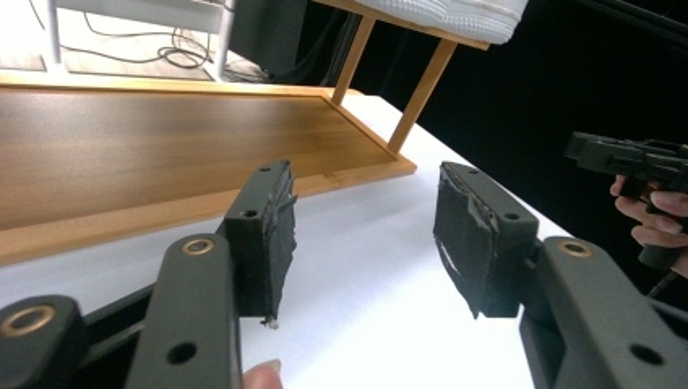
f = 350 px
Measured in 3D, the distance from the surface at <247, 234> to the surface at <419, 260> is 30 cm.
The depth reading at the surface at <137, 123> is 35 cm.
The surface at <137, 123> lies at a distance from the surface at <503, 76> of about 113 cm.
